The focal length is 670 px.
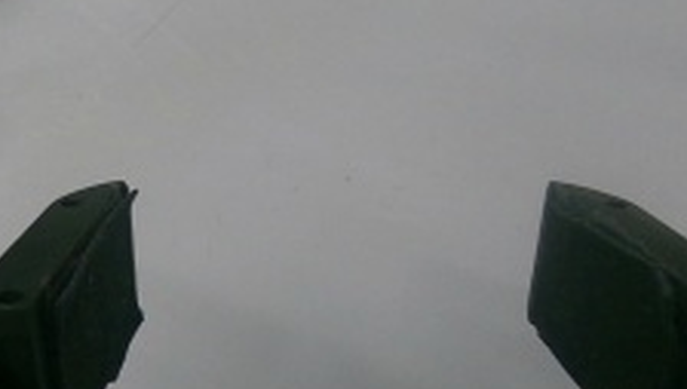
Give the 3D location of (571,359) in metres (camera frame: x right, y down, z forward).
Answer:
(0.031, 0.022, 0.093)

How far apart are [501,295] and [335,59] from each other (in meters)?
0.100

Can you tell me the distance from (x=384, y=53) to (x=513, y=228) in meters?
0.080

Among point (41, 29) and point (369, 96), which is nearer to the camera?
point (369, 96)

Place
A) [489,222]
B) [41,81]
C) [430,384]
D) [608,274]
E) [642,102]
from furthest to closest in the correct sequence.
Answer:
[41,81] > [642,102] > [489,222] > [430,384] > [608,274]

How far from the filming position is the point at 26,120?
20.8cm

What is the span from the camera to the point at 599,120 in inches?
7.38

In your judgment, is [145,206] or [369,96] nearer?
[145,206]

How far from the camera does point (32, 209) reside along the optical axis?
7.04 inches

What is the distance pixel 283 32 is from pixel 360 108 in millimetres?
51

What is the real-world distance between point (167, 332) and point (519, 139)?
10.5 cm

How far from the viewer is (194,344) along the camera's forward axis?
145 mm

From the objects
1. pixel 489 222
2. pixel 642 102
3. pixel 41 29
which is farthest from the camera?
pixel 41 29

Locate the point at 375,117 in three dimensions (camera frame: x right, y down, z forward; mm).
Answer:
(9, -22, 194)

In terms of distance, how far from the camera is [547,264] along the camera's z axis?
0.325 feet

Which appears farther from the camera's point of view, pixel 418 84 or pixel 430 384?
pixel 418 84

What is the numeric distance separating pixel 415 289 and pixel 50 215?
0.292 feet

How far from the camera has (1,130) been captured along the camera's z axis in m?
0.206

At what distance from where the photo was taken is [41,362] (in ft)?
0.211

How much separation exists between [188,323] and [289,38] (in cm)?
11.4

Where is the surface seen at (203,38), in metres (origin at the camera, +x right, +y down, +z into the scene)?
(-0.049, -0.055, 0.231)

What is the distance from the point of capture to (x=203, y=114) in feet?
0.663

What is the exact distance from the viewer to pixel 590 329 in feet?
0.291
